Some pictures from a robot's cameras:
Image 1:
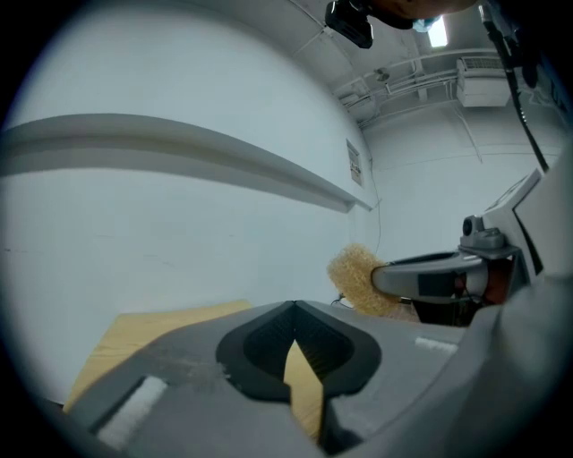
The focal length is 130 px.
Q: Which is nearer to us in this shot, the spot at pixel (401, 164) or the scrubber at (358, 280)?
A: Closer: the scrubber at (358, 280)
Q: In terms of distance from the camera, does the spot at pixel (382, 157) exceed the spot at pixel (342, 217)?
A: Yes
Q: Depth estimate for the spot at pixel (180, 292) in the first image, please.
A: Roughly 45.9 cm from the viewpoint.
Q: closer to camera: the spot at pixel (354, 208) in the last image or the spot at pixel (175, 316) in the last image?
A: The spot at pixel (175, 316) in the last image, I think.
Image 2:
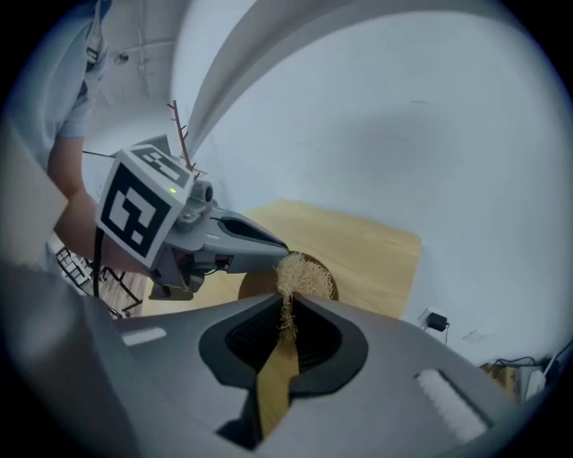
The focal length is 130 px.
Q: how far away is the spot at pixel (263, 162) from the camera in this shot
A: I'd estimate 65.0 cm.
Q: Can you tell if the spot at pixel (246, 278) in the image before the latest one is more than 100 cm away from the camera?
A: No
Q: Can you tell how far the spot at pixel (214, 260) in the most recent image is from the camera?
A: The depth is 11.6 cm.
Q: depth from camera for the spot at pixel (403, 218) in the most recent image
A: 30.0 cm or so.
